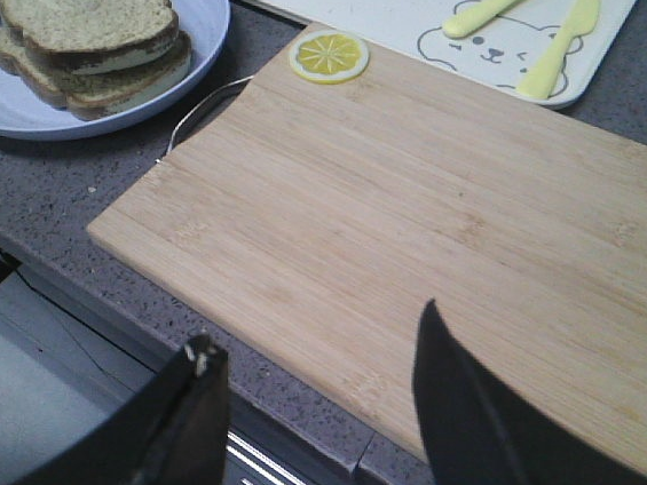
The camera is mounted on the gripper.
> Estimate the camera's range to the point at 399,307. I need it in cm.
29.6 cm
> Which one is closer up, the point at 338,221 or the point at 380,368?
The point at 380,368
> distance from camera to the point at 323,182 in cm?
34.4 cm
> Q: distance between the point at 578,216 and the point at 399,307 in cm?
12.1 cm
